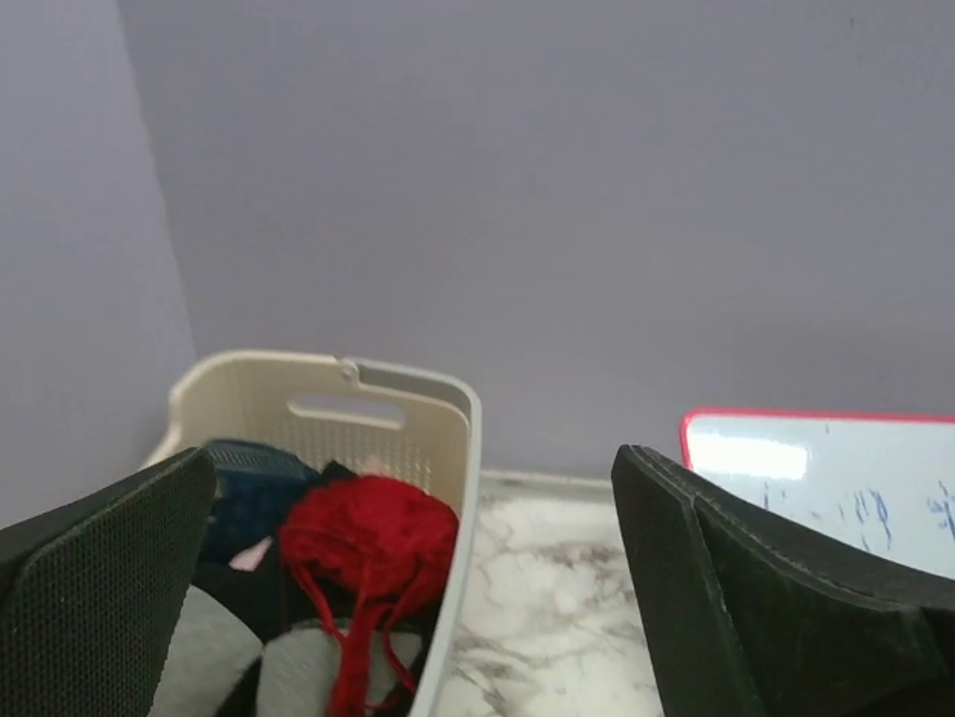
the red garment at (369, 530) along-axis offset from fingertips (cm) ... 16.3
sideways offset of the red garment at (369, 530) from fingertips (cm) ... 5.1 left
